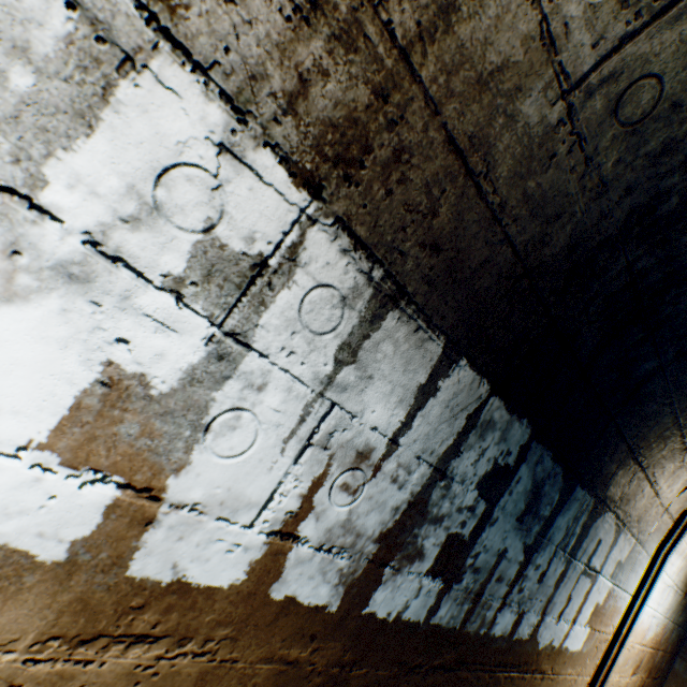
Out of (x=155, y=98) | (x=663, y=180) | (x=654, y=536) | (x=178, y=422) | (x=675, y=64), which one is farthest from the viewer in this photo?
(x=654, y=536)

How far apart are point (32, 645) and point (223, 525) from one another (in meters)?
0.35

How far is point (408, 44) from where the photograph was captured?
2.31 ft

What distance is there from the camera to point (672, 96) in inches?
36.0

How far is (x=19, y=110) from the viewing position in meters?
0.46

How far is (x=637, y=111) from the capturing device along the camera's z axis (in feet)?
3.06

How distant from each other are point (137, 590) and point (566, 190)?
1.47 meters

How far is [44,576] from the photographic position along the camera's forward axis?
601 mm

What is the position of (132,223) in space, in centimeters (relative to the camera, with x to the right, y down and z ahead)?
(-34, -19, 55)

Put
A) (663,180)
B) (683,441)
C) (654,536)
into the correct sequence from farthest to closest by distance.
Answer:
(654,536) > (683,441) > (663,180)

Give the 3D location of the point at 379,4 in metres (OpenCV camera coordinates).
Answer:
(0.07, -0.65, 0.66)

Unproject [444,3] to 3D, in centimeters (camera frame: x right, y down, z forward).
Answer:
(21, -70, 70)

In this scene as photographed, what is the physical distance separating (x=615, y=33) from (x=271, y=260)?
3.25ft

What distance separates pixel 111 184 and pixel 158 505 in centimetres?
58

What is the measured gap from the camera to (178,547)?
0.71m

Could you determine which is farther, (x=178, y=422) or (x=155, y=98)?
(x=178, y=422)

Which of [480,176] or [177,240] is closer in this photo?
[177,240]

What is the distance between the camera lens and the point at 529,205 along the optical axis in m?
0.99

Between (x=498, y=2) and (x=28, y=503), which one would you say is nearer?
(x=28, y=503)

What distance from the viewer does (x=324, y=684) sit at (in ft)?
3.43

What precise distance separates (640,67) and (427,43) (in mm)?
596

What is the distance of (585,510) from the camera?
1.81 m

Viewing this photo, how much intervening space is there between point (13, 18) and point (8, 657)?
993 mm
